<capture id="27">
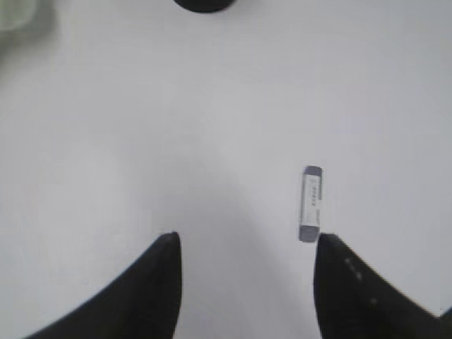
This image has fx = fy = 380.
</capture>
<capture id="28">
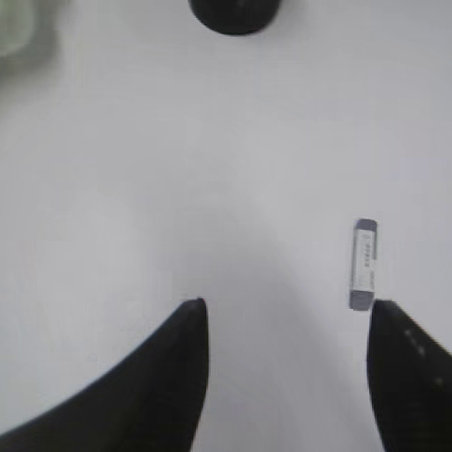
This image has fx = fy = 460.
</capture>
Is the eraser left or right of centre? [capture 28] right
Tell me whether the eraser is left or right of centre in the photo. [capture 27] right
